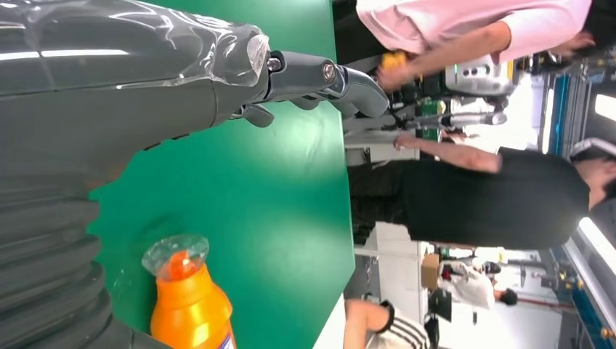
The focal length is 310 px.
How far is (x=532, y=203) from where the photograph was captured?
122.6 centimetres

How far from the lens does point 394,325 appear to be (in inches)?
43.06
